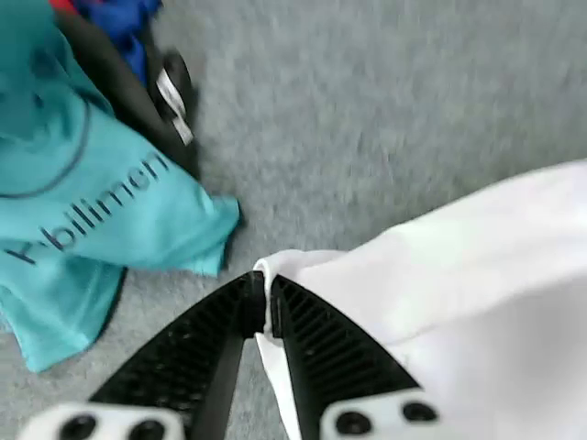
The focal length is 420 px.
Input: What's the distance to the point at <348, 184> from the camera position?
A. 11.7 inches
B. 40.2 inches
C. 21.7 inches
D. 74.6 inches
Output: A
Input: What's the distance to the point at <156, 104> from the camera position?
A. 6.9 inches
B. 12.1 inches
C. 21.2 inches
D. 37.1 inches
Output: B
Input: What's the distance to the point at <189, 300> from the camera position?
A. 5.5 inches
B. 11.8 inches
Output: B
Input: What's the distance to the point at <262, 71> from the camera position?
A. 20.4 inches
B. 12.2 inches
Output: B
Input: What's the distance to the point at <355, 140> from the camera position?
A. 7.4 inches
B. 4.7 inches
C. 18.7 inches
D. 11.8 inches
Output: D
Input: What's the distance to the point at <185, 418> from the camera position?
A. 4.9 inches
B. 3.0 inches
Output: B
